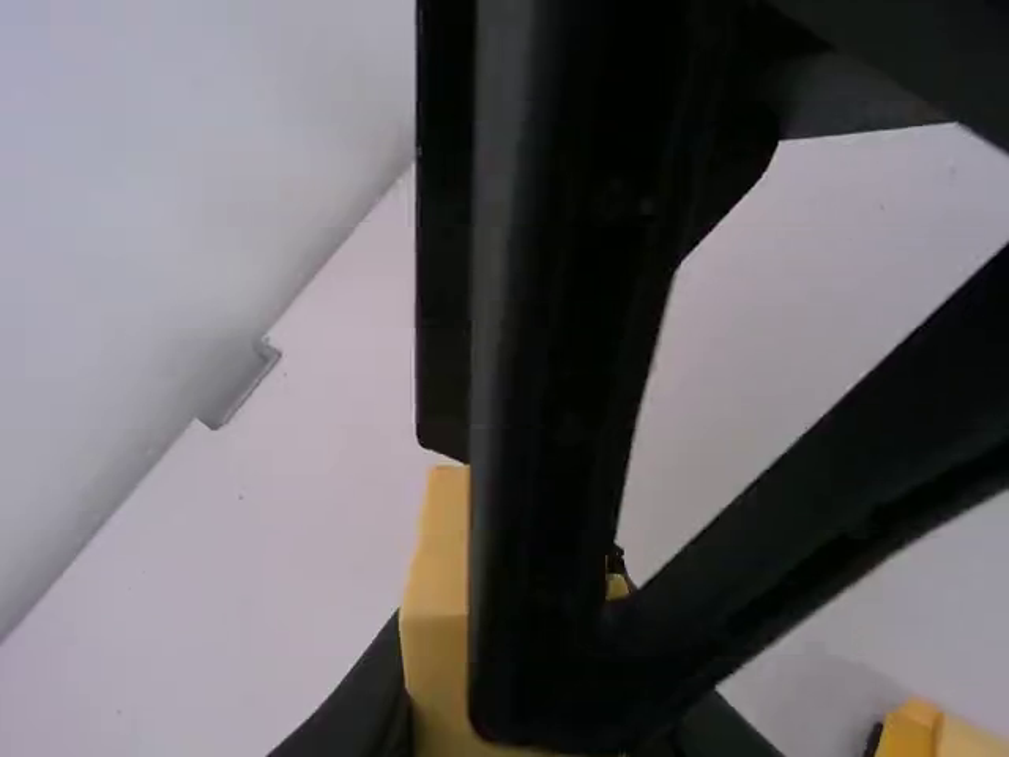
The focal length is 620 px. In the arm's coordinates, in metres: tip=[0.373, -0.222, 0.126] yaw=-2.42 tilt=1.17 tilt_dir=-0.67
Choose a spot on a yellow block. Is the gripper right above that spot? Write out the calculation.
Yellow block: at (434, 623)
Where the gripper would land: (521, 608)
Gap right in the image ≈ 0.007 m (measured parallel to the ground, though from here the point appears left of the landing spot)
Gap up in the image ≈ -0.014 m
Image right, in the arm's axes = (cos(yaw), sin(yaw)) = (cos(-2.42), sin(-2.42)) = (-0.751, -0.661)
Image up, in the arm's axes = (-sin(yaw), cos(yaw)) = (0.661, -0.751)
Move = gap right * image right + gap up * image up = 0.007 * (-0.751, -0.661) + (-0.014) * (0.661, -0.751) = (-0.015, 0.006) m
Target = tip + move = (0.373, -0.222) + (-0.015, 0.006) = (0.358, -0.216) m
Length of the move = sqrt((-0.015)^2 + 0.006^2) = 0.016 m
Lined up (within 0.02 m)? 0.016 < 0.02, so yes
